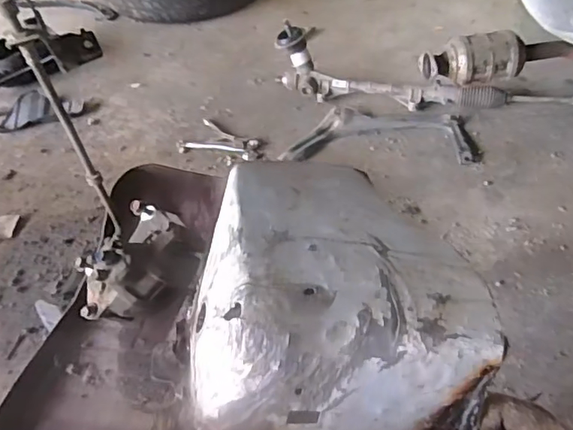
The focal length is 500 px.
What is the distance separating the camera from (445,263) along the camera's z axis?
338 mm

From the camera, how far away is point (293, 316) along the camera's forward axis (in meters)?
0.284

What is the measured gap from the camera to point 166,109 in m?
1.663

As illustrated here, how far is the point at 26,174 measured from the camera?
1.470 m

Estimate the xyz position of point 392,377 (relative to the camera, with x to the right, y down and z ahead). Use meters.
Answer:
(0.064, 0.097, 0.284)

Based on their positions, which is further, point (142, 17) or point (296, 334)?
point (142, 17)

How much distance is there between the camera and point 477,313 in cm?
30.4

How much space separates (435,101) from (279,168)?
1238 millimetres

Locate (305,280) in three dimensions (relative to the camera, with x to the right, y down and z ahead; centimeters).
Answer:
(1.3, 4.1, 30.3)

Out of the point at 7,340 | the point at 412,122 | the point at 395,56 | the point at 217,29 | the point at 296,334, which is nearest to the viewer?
the point at 296,334

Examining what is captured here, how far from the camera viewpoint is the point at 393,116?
4.942 feet

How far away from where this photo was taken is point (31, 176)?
4.812 ft

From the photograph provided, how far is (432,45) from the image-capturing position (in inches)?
69.10

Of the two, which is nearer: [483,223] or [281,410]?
[281,410]

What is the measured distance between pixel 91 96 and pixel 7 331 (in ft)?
2.982

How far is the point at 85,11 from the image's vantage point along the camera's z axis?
2.223 metres

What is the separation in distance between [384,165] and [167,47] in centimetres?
102.2

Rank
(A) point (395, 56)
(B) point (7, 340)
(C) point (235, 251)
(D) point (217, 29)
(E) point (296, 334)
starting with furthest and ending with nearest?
(D) point (217, 29) > (A) point (395, 56) > (B) point (7, 340) > (C) point (235, 251) > (E) point (296, 334)

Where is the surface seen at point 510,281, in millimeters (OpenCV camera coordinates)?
(499, 148, 1050)

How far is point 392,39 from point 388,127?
464 millimetres

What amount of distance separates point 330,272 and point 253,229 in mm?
58

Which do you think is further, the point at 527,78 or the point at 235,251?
the point at 527,78

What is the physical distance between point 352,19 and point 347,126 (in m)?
0.583
